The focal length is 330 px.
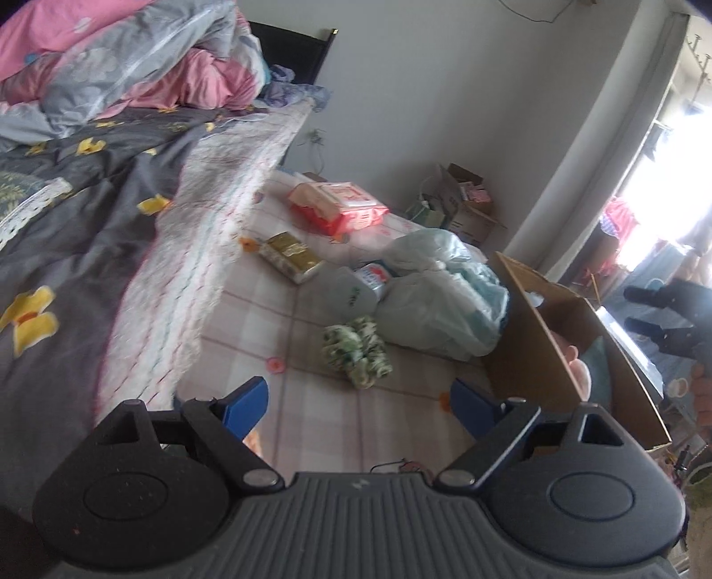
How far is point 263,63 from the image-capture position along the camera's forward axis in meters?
0.850

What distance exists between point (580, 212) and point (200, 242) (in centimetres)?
194.9

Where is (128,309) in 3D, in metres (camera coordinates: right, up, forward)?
(-0.173, -0.004, 0.206)

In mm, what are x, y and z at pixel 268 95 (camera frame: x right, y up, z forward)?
(-384, 889, 1172)

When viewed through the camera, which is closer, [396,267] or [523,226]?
[396,267]

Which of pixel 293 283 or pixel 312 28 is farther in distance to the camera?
pixel 312 28

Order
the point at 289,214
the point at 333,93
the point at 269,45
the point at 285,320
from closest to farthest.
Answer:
the point at 285,320
the point at 289,214
the point at 269,45
the point at 333,93

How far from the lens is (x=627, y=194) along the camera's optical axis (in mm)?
2072

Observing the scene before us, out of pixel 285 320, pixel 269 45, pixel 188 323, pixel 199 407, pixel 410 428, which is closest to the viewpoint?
pixel 199 407

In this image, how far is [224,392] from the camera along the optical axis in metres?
0.270

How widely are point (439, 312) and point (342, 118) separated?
1.795m

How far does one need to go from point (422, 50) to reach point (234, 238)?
1890 mm

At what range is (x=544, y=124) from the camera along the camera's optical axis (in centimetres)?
155.1

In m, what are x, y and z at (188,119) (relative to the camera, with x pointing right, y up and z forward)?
(-0.435, 0.473, 0.670)

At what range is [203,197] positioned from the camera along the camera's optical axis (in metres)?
0.377

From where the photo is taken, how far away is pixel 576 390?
0.987ft

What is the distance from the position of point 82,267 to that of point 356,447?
0.304 m

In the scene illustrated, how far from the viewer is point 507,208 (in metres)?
1.812

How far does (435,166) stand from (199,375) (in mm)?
2081

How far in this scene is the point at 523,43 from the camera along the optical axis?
4.621 ft

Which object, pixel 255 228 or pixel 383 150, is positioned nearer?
pixel 255 228

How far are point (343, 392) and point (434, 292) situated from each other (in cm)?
16.9

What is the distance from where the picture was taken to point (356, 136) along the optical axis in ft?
6.085
